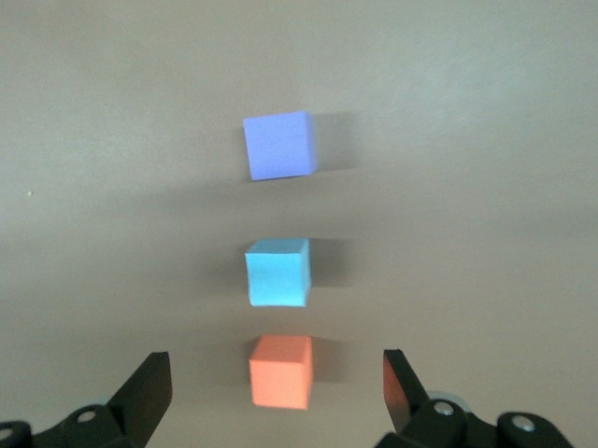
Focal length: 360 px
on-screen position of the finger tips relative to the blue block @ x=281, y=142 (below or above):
Below
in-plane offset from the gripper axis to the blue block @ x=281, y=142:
Left by 0.6 cm and up by 11.7 cm
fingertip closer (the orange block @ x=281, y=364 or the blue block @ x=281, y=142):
The blue block
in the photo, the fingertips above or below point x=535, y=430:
Above
